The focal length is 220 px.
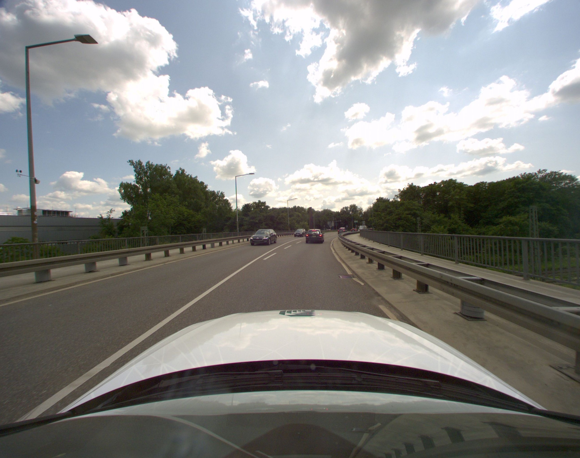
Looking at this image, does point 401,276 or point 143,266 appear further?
point 143,266

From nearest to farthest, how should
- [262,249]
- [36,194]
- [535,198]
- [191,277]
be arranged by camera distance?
[191,277], [36,194], [262,249], [535,198]

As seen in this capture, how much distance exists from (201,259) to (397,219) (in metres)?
59.0

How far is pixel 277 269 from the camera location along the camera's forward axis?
326 inches

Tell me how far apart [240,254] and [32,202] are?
28.2 feet

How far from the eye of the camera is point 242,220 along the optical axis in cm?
5738

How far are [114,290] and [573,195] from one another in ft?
345

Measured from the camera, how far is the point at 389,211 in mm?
63878

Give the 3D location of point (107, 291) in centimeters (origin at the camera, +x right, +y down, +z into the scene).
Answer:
(-457, 155, 531)

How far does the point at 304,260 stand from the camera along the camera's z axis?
34.2 ft

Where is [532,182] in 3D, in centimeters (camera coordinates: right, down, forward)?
(6266, -1181, 5716)

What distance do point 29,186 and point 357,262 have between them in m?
13.0

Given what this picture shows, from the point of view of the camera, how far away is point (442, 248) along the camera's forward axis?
27.4ft

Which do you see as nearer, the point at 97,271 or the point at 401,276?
the point at 401,276

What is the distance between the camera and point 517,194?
5787 centimetres

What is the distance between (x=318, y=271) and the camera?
783cm

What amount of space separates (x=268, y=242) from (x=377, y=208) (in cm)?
5816

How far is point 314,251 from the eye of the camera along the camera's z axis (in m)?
14.7

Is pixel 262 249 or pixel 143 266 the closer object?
pixel 143 266

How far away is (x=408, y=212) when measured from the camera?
207ft

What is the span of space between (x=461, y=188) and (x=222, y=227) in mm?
73939

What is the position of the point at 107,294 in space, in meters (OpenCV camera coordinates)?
(-4.39, 1.54, 5.11)

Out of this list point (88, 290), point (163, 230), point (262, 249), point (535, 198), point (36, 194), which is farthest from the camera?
point (535, 198)
